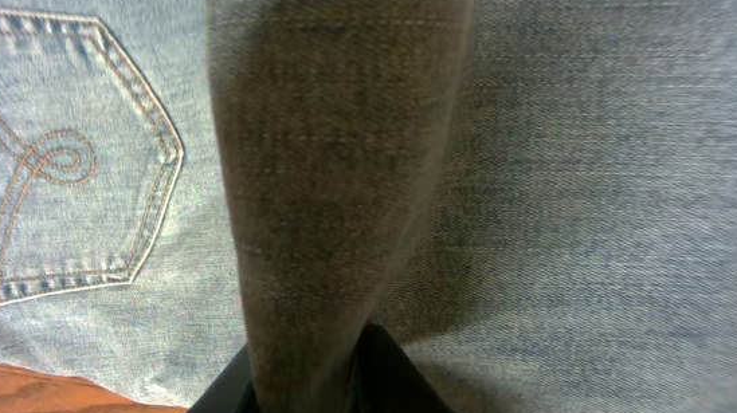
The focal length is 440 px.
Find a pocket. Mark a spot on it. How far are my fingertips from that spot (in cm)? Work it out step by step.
Where the fingertips would meet: at (318, 346), depth ≈ 9.5 cm
Pocket: at (38, 149), depth ≈ 18.7 cm
Ahead = object depth - fingertip depth = 18.7 - 9.5 = 9.2 cm
Right of the fingertips ≈ -12.2 cm
Down from the fingertips ≈ -5.1 cm
Straight-line distance = √(ahead² + right² + down²) = √(9.2² + (-12.2)² + (-5.1)²) = 16.1 cm
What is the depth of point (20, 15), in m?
0.17
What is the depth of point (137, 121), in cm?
17.9
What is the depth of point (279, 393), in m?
0.08
